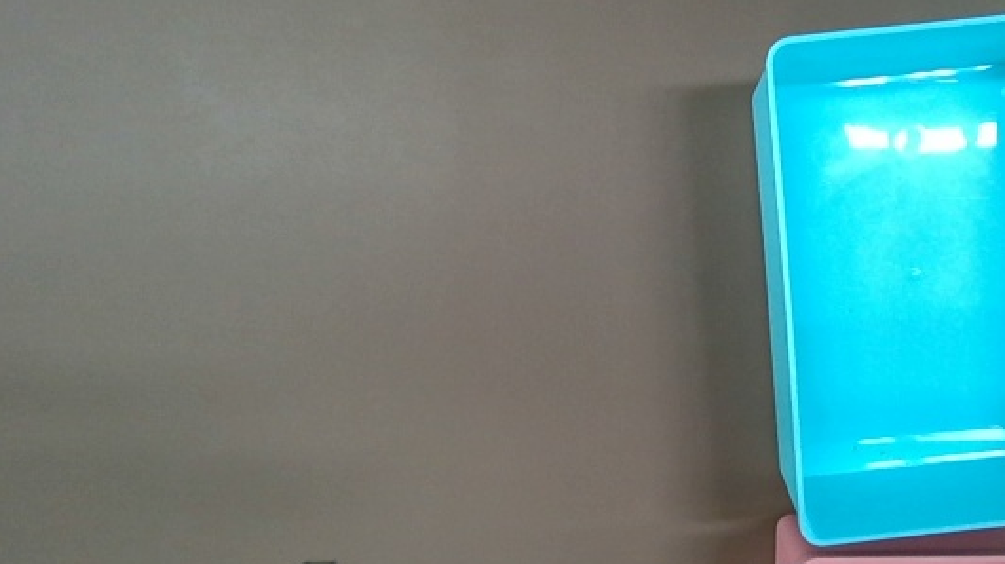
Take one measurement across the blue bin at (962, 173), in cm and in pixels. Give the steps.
Physical span: about 31.7 cm
Edge pixels: (956, 21), (993, 524)
Span in pixels = sqrt((993 - 956)^2 + (524 - 21)^2) = 504 px
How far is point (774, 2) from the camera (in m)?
0.530
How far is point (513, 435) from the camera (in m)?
0.563
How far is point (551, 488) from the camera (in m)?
0.567
